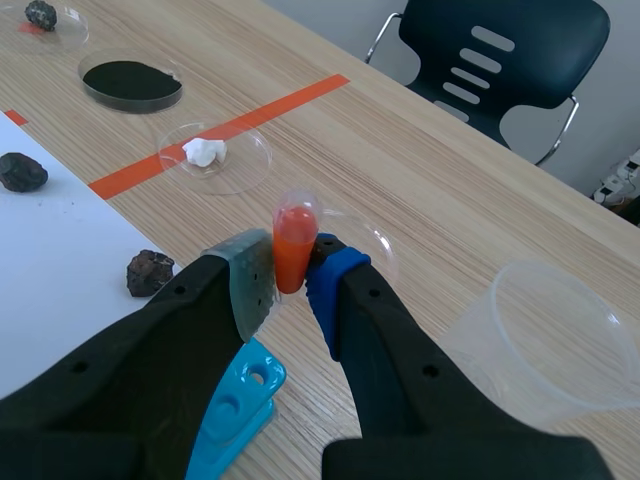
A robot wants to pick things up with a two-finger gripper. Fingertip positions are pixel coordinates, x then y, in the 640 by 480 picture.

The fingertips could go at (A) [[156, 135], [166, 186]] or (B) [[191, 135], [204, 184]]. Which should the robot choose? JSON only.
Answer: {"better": "B", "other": "misses"}

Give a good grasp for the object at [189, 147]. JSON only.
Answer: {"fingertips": [[155, 154], [251, 157]]}

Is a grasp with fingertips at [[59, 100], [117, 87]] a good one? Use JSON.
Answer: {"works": true}

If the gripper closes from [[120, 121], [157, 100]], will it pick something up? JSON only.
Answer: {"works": false, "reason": "slips"}

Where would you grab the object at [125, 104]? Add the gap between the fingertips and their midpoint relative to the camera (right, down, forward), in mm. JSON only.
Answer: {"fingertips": [[136, 95], [143, 125]], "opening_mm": 44, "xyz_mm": [-162, -111, 338]}

